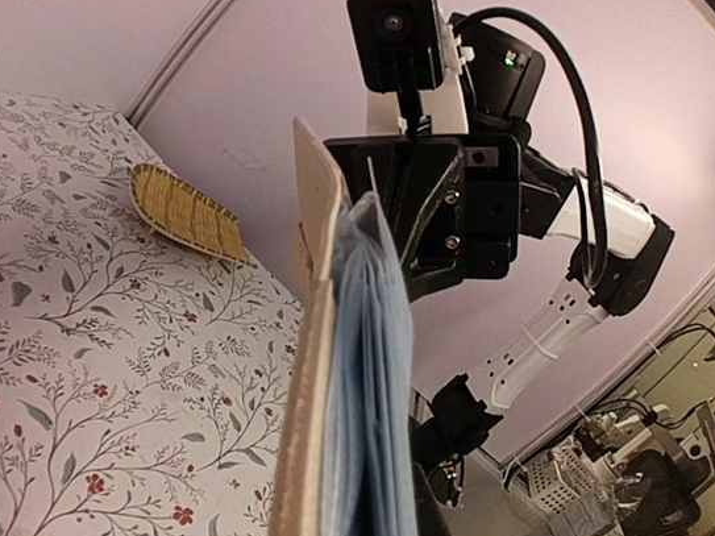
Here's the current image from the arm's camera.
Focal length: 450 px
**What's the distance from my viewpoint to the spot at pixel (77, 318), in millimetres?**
359 millimetres

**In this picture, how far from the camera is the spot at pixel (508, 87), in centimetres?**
25.1 centimetres

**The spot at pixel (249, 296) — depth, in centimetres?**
63.8 centimetres

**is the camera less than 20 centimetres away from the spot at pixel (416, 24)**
yes

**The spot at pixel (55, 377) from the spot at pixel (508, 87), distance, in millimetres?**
392 millimetres

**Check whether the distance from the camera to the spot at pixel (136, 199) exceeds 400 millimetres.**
yes

